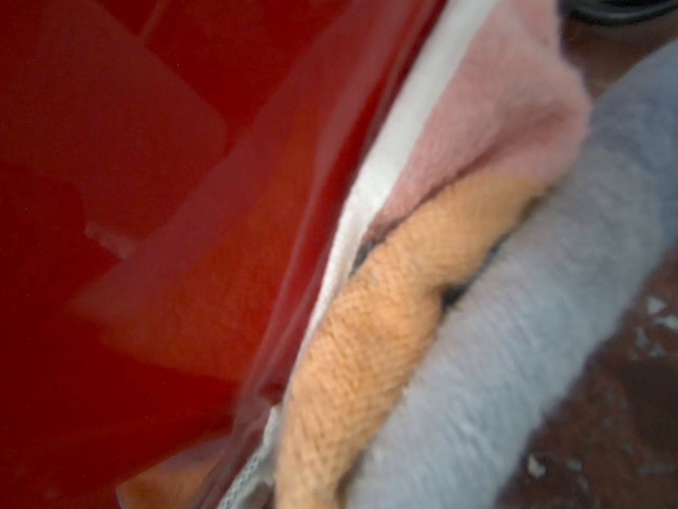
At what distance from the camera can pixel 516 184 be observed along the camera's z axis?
6.3cm

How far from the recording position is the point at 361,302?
0.06 metres

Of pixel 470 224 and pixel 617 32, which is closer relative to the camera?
pixel 470 224

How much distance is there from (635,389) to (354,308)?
121 millimetres

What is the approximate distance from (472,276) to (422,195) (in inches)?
0.77

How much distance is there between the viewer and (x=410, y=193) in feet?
0.21

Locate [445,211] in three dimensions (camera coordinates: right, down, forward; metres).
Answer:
(0.022, -0.008, 0.062)

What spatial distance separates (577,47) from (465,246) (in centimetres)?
14.4

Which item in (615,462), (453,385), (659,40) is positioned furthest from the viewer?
(659,40)

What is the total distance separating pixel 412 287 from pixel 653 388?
11.5cm

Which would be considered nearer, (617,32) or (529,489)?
(529,489)

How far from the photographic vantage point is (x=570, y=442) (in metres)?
0.11

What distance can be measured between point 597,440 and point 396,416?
0.10 m

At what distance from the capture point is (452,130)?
2.45 inches

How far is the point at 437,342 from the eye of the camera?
0.06m

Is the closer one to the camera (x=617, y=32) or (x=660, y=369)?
(x=660, y=369)

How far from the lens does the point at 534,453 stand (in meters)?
0.11

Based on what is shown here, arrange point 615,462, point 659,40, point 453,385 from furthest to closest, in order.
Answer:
point 659,40 > point 615,462 > point 453,385

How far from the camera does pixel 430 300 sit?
6.2 centimetres

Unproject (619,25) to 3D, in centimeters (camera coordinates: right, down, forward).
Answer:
(12.6, -9.6, 13.7)

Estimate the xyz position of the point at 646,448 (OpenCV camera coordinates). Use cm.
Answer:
(10.8, 6.4, 10.6)

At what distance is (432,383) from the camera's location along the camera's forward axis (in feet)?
0.19

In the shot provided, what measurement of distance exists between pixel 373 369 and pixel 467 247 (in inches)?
1.22
